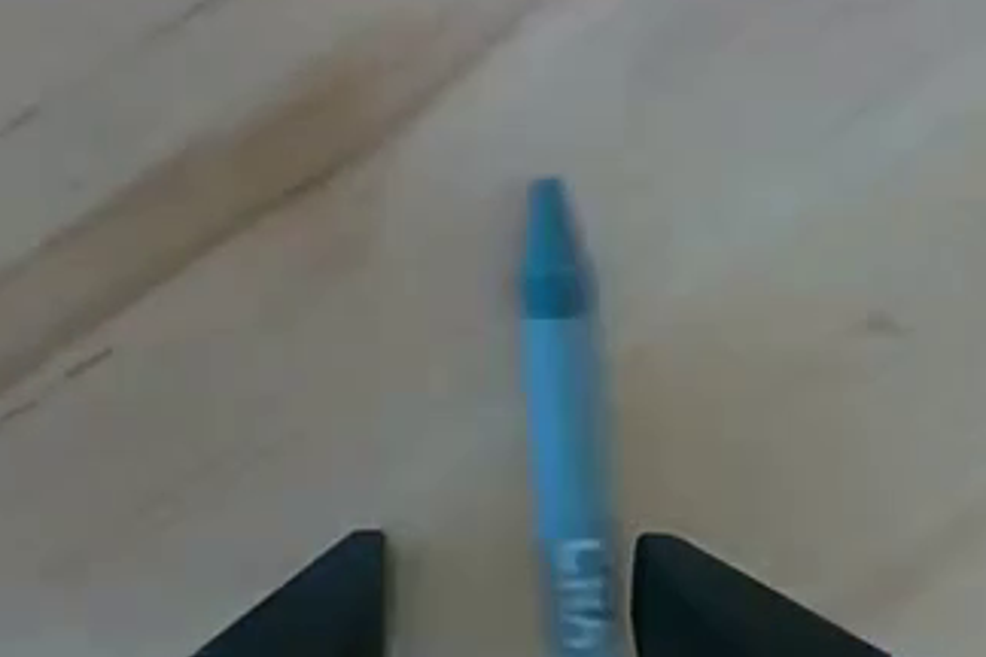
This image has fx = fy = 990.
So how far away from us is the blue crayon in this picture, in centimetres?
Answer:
10.8
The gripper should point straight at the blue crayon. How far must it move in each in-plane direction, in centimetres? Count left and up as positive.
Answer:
(-0.4, +2.7)
